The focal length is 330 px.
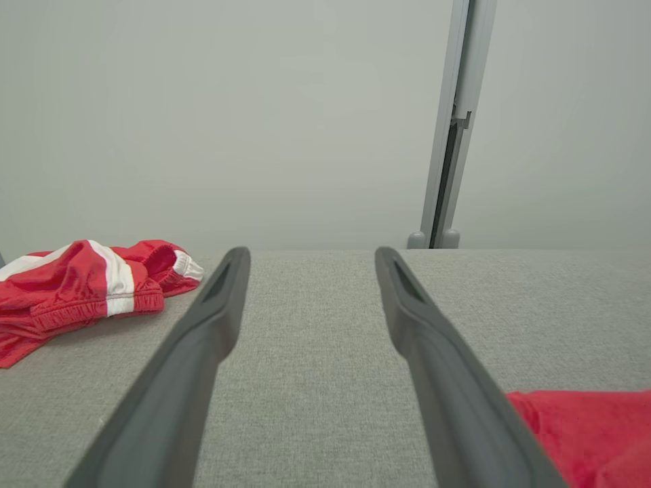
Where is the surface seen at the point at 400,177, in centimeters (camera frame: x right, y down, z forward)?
(16.3, -14.4, 69.4)

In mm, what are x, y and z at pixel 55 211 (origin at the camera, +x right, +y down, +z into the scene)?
(-602, -73, 697)

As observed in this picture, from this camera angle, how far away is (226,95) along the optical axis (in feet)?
2.011

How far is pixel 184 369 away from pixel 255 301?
0.843 ft

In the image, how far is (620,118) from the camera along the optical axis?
0.651 m

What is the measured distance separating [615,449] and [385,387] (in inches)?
5.40

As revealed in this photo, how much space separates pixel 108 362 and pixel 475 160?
2.364 feet

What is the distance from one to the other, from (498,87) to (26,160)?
973 millimetres

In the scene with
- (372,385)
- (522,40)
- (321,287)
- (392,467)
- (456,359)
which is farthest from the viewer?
(522,40)

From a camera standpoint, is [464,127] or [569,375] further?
[464,127]

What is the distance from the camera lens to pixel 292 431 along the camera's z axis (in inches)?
7.71

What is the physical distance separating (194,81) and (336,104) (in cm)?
26.8

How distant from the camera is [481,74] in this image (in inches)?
24.27

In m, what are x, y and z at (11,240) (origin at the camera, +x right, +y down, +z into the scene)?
(-0.743, -0.008, 0.724)

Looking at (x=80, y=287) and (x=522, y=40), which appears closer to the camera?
(x=80, y=287)

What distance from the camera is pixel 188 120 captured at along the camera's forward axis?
0.629m

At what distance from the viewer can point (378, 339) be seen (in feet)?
0.877

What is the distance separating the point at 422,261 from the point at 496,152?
17.03 inches

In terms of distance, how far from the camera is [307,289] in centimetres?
33.9

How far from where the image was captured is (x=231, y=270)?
96 mm

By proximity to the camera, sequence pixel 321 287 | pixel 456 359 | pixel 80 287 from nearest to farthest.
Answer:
1. pixel 456 359
2. pixel 80 287
3. pixel 321 287

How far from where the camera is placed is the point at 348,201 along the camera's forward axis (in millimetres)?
714
